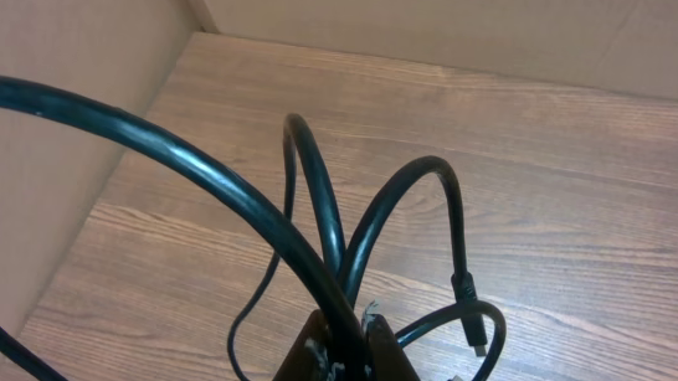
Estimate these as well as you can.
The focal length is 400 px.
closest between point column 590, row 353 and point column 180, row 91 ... point column 590, row 353
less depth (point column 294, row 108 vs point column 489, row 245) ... point column 489, row 245
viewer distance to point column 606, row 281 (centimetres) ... 51.1
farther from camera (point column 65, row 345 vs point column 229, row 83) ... point column 229, row 83
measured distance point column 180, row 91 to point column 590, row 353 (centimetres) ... 75.9
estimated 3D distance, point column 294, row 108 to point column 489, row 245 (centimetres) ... 38.6
